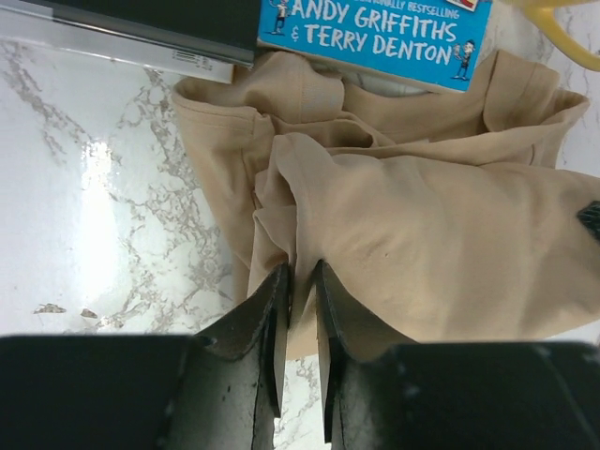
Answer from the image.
The spot at pixel column 248, row 361 vs the spot at pixel column 114, row 254, which is nearer the lens? spot at pixel column 248, row 361
how far is the spot at pixel column 1, row 269 from the spot at pixel column 11, row 342 in real life
Give it in cm. Number only. 22.2
What's the depth of the spot at pixel column 530, row 84 in this frame? Give it in cm. Number only. 24.8
Is the spot at pixel column 11, row 342 less than 2 centimetres out from the lens? Answer yes or no. No
Estimate how far from the lens the spot at pixel column 547, row 64 is. Give it in cm. Number only. 26.9
